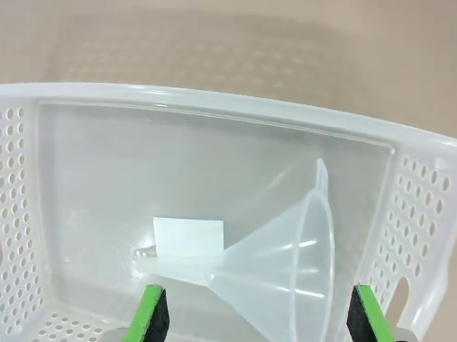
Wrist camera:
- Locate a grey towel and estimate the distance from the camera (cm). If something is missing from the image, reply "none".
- none
- Check whether the camera can see a small white slip.
- Yes
- Point to the can. If something is missing from the image, reply "none".
- none
